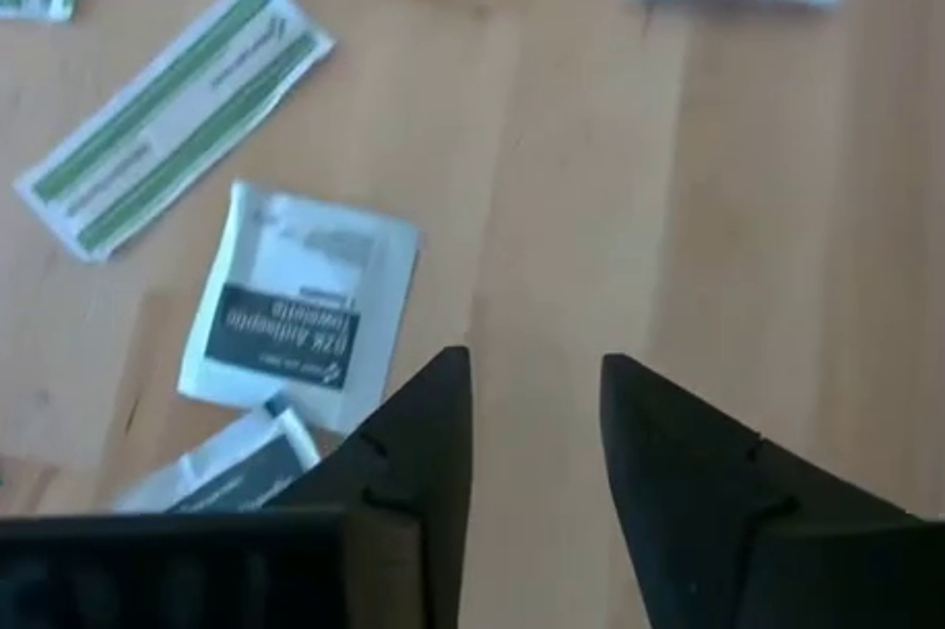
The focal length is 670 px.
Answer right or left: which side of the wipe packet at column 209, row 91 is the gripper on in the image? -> Right
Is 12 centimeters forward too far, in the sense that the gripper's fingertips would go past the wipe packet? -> Yep
